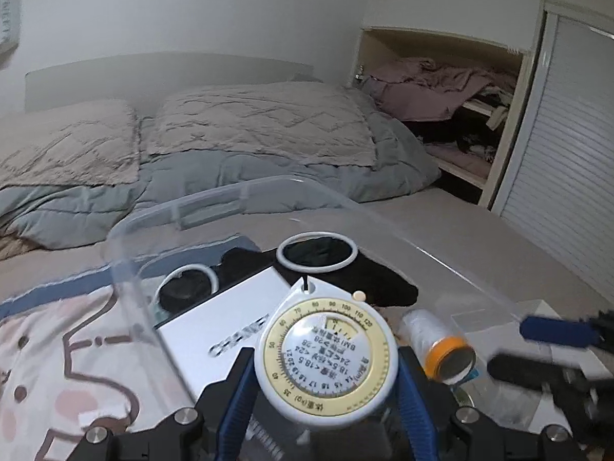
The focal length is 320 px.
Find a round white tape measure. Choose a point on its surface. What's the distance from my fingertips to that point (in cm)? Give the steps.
Where the fingertips would meet: at (322, 357), depth ≈ 13.1 cm
Round white tape measure: at (325, 352), depth ≈ 10.6 cm
Forward = object depth − fingertip depth = 10.6 − 13.1 = -2.5 cm
Right of the fingertips ≈ 0.1 cm
Down from the fingertips ≈ -0.8 cm
Straight-line distance = √(forward² + right² + down²) = √((-2.5)² + 0.1² + (-0.8)²) = 2.6 cm
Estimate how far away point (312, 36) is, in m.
1.056
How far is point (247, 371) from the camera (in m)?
0.101
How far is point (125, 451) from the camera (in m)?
0.064
